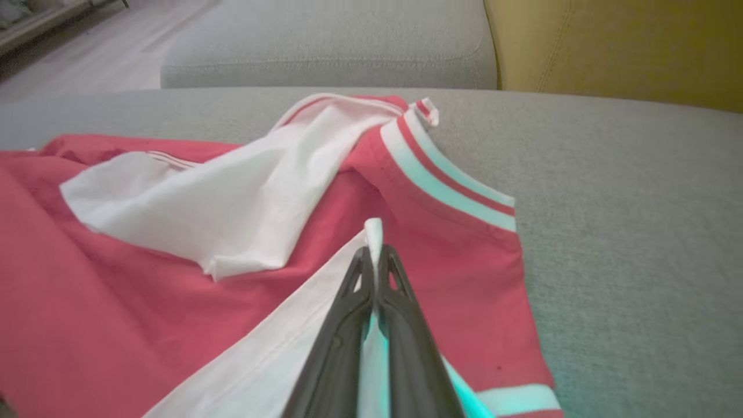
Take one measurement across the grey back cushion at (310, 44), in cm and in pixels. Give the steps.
Real size ≈ 51.7 cm
Edges: (172, 44), (493, 44)
Size in pixels = 493 - 172 = 321 px
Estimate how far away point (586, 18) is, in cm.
28.0
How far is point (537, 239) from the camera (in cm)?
14.9
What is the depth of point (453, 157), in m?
0.192
